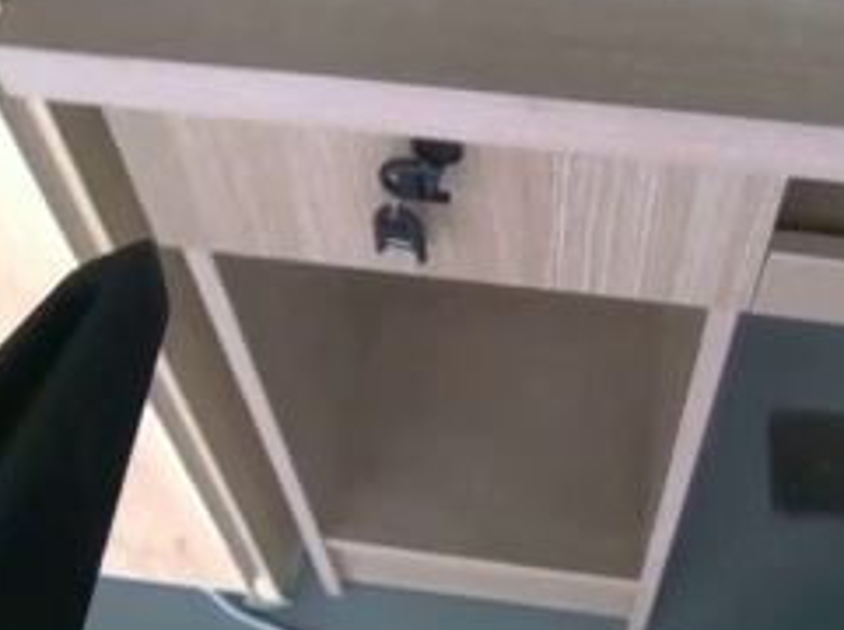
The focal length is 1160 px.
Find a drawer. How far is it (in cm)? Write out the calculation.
Pixel: (628, 229)
Edge pixels: (135, 176), (765, 242)
Span in the image = sqrt((765 - 135)**2 + (242 - 176)**2) = 633 px
True span ~ 27.9 cm
Depth = focal length * true span / span in the image = 1160 * 27.9 / 633 = 51.1 cm
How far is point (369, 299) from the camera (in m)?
0.993
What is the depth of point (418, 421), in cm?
98.7
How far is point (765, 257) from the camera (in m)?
0.508
